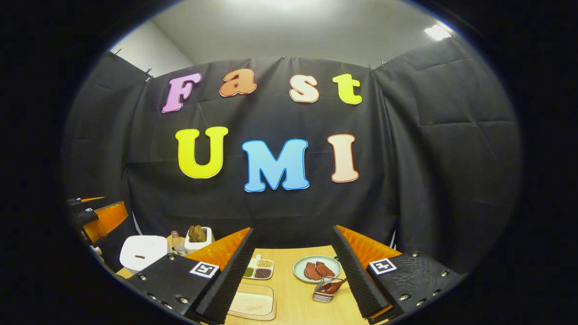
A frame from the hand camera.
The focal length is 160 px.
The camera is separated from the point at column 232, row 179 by 31.2 in.
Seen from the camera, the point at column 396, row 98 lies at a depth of 32.1 in.
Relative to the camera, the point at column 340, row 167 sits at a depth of 34.2 in.
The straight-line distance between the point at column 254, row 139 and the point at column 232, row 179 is 10.7 in.
